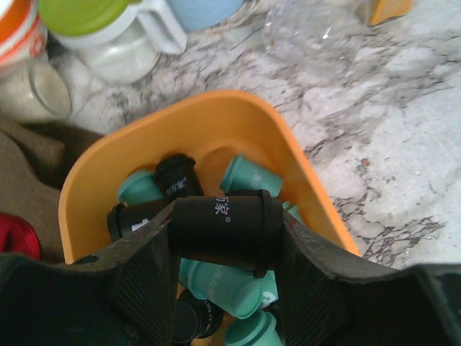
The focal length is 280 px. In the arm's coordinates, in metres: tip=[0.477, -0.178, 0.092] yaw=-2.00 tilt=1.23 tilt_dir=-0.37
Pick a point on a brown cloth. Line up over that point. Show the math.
Brown cloth: at (39, 155)
Where the gripper would land: (218, 207)
Error right in the picture ~ -0.150 m
Error up in the picture ~ 0.054 m
Picture right, in the arm's axes = (cos(yaw), sin(yaw)) = (cos(-2.00), sin(-2.00)) = (-0.416, -0.909)
Picture up, in the arm's axes = (-sin(yaw), cos(yaw)) = (0.909, -0.416)
Move = error right * picture right + error up * picture up = -0.150 * (-0.416, -0.909) + 0.054 * (0.909, -0.416) = (0.111, 0.114) m
Target = tip + move = (0.477, -0.178) + (0.111, 0.114) = (0.588, -0.064) m
Length of the move = sqrt(0.111**2 + 0.114**2) = 0.159 m
Lined up before moving (within 0.02 m)? 0.159 >= 0.02, so no
